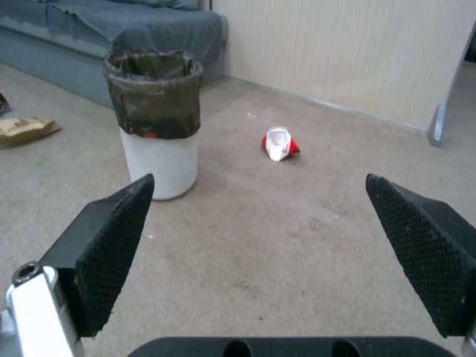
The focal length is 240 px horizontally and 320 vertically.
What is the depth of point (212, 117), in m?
1.100
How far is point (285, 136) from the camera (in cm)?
85.4
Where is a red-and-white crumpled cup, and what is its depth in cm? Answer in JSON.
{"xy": [278, 144], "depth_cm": 86.5}
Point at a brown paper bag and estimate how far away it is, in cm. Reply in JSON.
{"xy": [25, 129], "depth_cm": 81.6}
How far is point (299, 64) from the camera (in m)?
1.403
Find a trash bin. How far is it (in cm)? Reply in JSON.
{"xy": [156, 121], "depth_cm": 52.8}
